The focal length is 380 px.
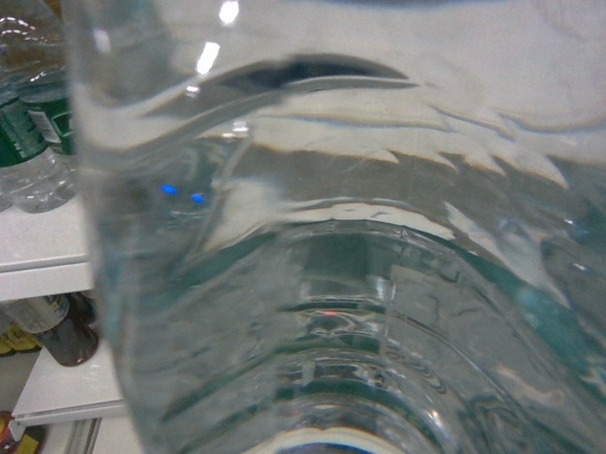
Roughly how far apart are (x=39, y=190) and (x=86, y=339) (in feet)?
0.98

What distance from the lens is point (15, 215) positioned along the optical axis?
41.4 cm

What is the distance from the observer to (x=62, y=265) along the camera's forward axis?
35.4 cm

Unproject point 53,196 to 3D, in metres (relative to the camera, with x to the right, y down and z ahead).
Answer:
(-0.276, -0.045, 0.408)

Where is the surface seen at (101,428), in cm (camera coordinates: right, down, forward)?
(-42.8, 39.7, 78.3)

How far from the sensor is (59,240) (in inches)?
14.80

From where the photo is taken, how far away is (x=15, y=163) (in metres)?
0.37

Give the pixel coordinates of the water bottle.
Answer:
[312,284]

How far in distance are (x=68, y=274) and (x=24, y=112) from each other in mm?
159

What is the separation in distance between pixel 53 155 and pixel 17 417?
0.42 metres

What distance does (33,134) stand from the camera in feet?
1.21

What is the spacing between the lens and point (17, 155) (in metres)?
0.36

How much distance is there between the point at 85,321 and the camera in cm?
60.4

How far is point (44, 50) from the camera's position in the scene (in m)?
0.32

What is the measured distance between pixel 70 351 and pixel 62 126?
0.39m
